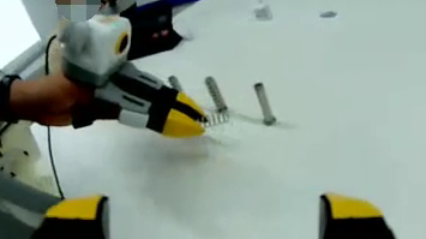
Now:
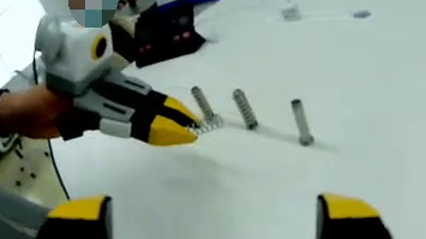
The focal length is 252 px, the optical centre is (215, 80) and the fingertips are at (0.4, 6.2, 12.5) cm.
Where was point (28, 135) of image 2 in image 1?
[39, 121]
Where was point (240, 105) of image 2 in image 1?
[211, 90]
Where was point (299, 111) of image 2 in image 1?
[261, 93]
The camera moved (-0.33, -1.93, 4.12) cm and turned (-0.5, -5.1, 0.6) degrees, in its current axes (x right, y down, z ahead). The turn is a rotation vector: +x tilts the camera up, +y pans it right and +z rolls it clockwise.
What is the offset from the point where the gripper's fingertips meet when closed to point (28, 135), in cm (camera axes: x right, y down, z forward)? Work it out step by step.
In image 1: (39, 121)
Lens distortion: too large to triangulate
Depth ≈ 23.5 cm
Right of the camera ≈ -22.3 cm
Down from the camera ≈ 6.5 cm
From the fingertips = (right, down, depth) - fingertips = (-22.3, 6.5, 23.5) - (0.4, 6.2, 12.5) = (-22.7, 0.3, 11.0) cm
Would closing now pinch that exact spot? no
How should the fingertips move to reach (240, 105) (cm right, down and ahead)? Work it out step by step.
In image 1: (211, 90)
Lens distortion: small
With the camera's turn undone = (211, 90) rotated by (0.5, 5.1, -0.6) degrees = (234, 88)
Parallax in y = 88 - 105 = -17 px
Pixels from centre = 88 - 80 = 8 px
Depth = (focal length * move down - pixels from centre * move ahead) / parallax = (252 * (-1.93) - 8 * 4.12) / (-17) = (-486.36 - 32.96) / (-17) = -519.32 / (-17) = 30.5 cm
Right of the camera = (x - centre x) * depth / focal length = (240 - 215) * 30.5 / 252 = 3.0 cm
Down from the camera = (y - centre y) * depth / focal length = (105 - 80) * 30.5 / 252 = 3.0 cm
From the fingertips = (right, down, depth) - fingertips = (3.0, 3.0, 30.5) - (0.4, 6.2, 12.5) = (2.6, -3.2, 18.0) cm
Would closing now pinch that exact spot? no
